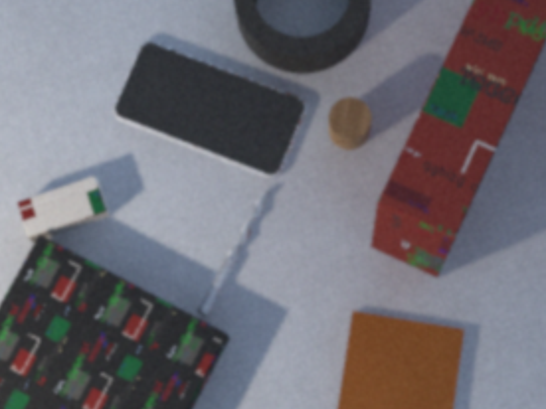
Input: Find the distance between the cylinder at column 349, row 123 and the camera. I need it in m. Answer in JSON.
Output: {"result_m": 1.22}
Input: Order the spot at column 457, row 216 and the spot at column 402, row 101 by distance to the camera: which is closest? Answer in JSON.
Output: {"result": "spot at column 457, row 216"}
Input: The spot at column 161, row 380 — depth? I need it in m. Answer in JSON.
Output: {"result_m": 1.19}
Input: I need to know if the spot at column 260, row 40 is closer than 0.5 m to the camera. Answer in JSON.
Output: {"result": false}
